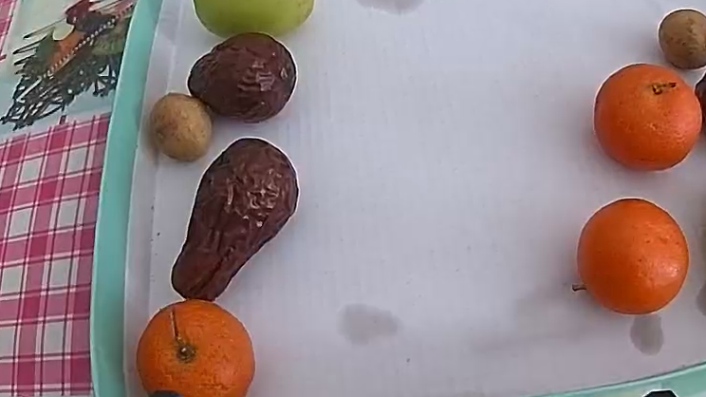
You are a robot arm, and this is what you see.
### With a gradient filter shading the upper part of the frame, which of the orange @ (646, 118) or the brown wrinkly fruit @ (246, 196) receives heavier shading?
The orange.

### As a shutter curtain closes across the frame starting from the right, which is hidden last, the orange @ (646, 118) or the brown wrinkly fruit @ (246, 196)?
The brown wrinkly fruit.

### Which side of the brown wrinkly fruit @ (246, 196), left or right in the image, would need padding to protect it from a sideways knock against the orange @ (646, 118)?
Right.

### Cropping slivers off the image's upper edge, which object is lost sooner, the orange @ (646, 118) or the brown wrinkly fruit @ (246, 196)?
The orange.

